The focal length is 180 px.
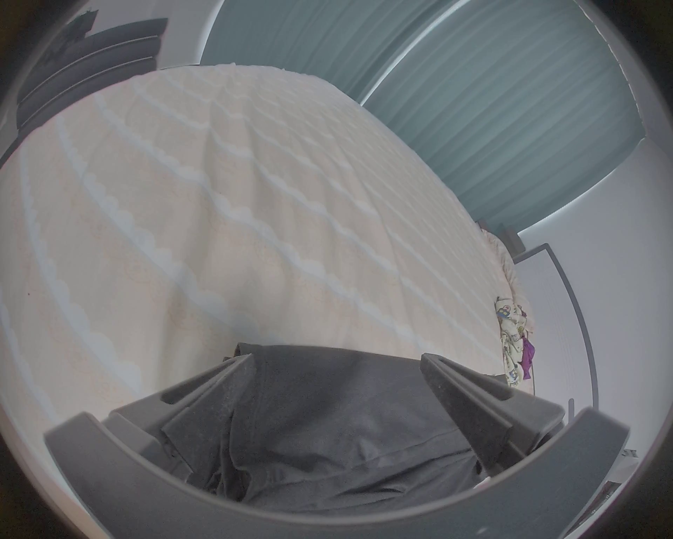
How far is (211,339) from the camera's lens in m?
0.10

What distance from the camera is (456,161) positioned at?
3.760ft

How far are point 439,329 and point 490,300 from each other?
0.47 metres

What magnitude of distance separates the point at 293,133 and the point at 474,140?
1.50 meters

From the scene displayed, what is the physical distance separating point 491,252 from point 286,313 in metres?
1.41

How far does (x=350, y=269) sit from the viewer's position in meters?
0.21

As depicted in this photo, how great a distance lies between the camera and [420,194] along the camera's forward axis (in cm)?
52.0

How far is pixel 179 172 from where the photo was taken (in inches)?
5.26

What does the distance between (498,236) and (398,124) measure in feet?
4.75

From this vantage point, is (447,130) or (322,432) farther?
(447,130)

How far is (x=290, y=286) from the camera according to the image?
0.515 feet

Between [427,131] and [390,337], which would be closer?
[390,337]

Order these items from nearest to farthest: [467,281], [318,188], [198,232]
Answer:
[198,232] → [318,188] → [467,281]

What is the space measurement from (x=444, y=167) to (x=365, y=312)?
158.3 cm

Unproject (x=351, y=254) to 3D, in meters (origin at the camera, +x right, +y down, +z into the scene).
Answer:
(0.018, -0.018, 0.218)

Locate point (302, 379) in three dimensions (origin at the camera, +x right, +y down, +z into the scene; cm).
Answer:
(-2.3, 7.6, 11.3)

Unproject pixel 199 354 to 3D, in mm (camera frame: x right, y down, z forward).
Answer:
(-90, 57, 96)

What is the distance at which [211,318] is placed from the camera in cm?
11.1

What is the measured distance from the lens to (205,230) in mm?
131

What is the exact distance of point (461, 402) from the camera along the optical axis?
51 millimetres

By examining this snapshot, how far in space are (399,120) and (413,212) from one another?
3.946 ft

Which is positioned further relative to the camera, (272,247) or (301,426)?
(272,247)

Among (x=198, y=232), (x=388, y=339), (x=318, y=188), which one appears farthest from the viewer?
(x=318, y=188)
